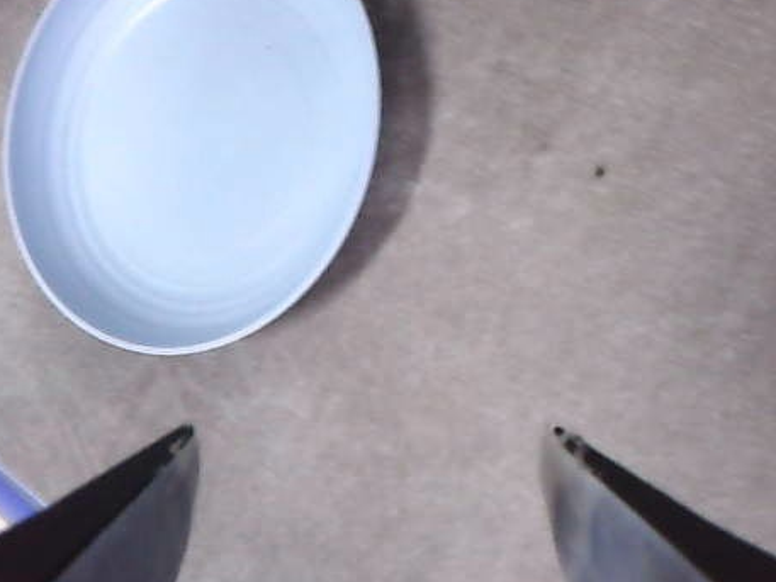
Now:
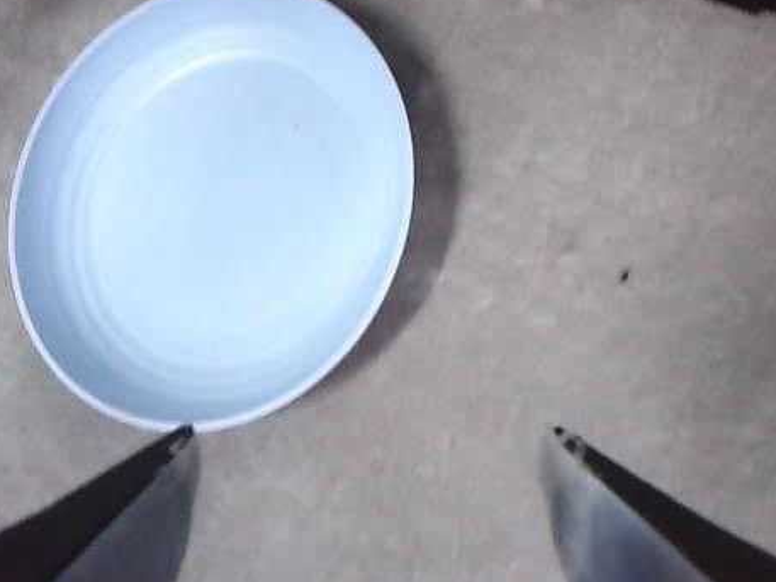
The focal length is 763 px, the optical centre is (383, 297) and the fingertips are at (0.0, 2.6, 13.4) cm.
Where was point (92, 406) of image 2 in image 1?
[96, 337]
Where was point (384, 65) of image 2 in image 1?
out of view
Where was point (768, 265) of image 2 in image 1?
[745, 148]
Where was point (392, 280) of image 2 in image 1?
[362, 200]
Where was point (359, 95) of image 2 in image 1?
[327, 12]
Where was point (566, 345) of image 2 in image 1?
[544, 246]
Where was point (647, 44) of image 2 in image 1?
out of view
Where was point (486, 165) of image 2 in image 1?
[457, 69]
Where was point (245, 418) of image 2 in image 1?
[235, 337]
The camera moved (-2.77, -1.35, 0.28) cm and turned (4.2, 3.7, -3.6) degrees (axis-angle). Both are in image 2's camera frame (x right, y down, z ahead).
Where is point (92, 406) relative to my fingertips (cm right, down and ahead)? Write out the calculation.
Same point in image 1: (96, 337)
Lens distortion: small
Corrected for the turn = (96, 337) rotated by (-4.2, -3.7, 3.6) degrees = (33, 375)
Shift in x = 33 - 92 = -59 px
Pixels from centre = 33 - 383 = -350 px
Depth = (focal length * move right - pixels from centre * move ahead) / shift = (763 * (-2.77) - (-350) * 0.28) / (-59) = (-2113.51 - (-98)) / (-59) = -2015.51 / (-59) = 34.2 cm
Right of the camera = (x - centre x) * depth / focal length = (92 - 383) * 34.2 / 763 = -13.0 cm
Down from the camera = (y - centre y) * depth / focal length = (406 - 297) * 34.2 / 763 = 4.9 cm
Offset = (right, down, depth) - fingertips = (-13.0, 4.9, 34.2) - (0.0, 2.6, 13.4) = (-13.0, 2.3, 20.8) cm
If I closed now, would that point be between the fingertips? no
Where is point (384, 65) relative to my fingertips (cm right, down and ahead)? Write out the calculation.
Same point in image 1: out of view, so can't triangulate
Depth by eye ~ 31.3 cm
Right of the camera = (x - centre x) * depth / focal length = (384 - 383) * 31.3 / 763 = 0.0 cm
Down from the camera = (y - centre y) * depth / focal length = (65 - 297) * 31.3 / 763 = -9.5 cm
Offset = (right, down, depth) - fingertips = (0.0, -9.5, 31.3) - (0.0, 2.6, 13.4) = (0.0, -12.1, 17.9) cm
If I closed now, would that point be between the fingertips? no
